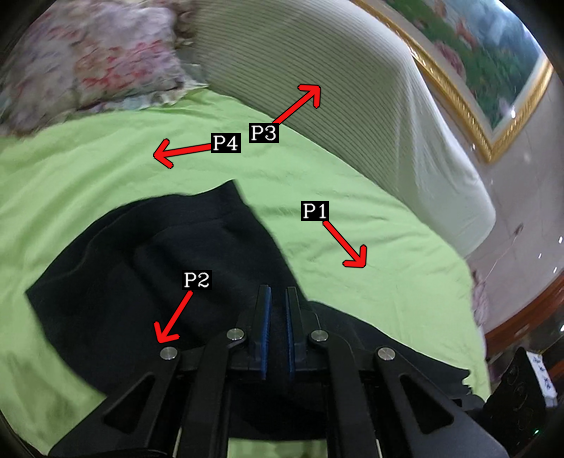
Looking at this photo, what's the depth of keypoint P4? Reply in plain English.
Seen from the camera, keypoint P4 lies at a depth of 10.3 in.
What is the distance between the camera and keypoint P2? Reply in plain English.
The distance between the lens and keypoint P2 is 5.2 in.
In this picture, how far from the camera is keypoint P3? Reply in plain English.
The distance from the camera to keypoint P3 is 15.3 in.
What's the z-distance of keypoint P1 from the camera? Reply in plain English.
Relative to the camera, keypoint P1 sits at a depth of 14.7 in.
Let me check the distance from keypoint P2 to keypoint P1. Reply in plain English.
The distance from keypoint P2 to keypoint P1 is 13.5 in.
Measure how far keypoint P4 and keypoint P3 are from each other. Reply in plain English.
The 3D distance between keypoint P4 and keypoint P3 comes to 14.1 in.
